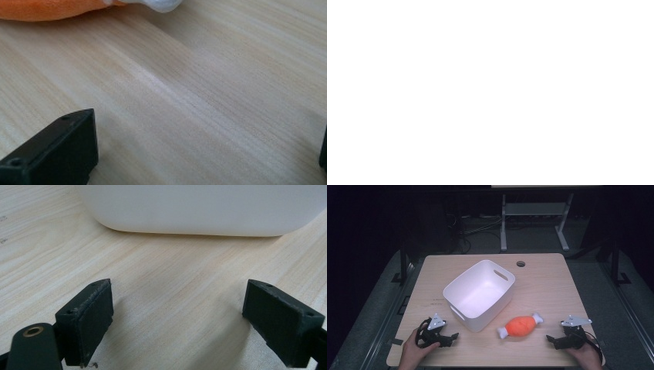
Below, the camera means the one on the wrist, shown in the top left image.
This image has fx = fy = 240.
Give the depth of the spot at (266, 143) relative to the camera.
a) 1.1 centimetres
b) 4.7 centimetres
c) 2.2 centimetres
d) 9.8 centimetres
d)
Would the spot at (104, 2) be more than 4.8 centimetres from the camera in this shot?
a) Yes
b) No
a)
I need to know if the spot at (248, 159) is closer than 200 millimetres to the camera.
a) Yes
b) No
a)
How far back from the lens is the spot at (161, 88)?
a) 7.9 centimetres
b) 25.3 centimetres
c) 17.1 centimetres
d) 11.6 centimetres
d)
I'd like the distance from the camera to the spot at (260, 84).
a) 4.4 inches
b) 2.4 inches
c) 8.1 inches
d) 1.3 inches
a)
